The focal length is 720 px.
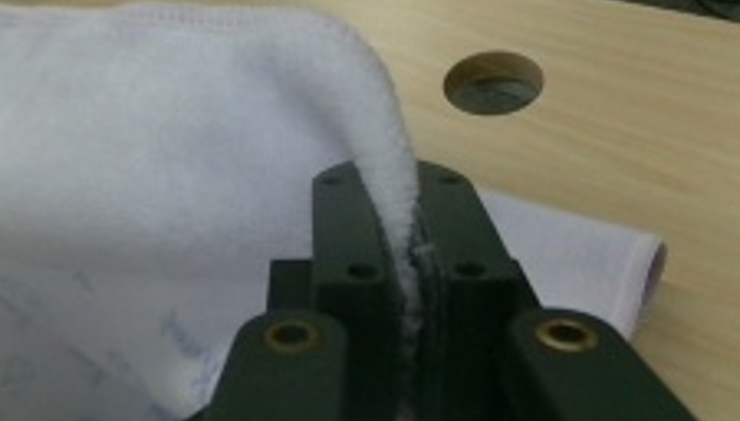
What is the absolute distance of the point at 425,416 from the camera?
0.09 meters

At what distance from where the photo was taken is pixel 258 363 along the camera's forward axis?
0.07 m

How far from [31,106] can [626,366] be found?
140 millimetres

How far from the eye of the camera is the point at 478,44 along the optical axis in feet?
1.26

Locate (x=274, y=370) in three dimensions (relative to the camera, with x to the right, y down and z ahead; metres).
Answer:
(-0.009, 0.015, 0.066)

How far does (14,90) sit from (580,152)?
0.24m

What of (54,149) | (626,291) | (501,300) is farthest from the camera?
(626,291)

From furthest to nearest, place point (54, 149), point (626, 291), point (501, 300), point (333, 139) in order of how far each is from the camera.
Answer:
point (626, 291), point (54, 149), point (333, 139), point (501, 300)

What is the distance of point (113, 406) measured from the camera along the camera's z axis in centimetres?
26.5

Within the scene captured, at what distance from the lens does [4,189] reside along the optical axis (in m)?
0.16

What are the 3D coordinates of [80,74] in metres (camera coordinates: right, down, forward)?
(-0.065, -0.031, 0.155)

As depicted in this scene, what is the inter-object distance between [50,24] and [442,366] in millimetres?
130

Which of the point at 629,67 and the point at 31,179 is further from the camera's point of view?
the point at 629,67

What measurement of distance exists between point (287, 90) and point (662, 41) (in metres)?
0.29

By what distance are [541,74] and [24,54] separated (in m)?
0.26

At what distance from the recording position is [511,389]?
0.07 metres

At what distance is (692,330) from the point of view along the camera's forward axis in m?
0.26

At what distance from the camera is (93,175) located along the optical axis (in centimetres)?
14.5

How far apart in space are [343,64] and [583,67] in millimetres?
264

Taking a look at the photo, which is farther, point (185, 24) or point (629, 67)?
point (629, 67)

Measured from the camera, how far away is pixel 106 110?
0.485 feet

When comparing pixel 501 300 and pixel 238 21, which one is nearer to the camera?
pixel 501 300

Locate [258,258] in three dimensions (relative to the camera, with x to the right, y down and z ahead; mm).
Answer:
(-21, 9, 136)
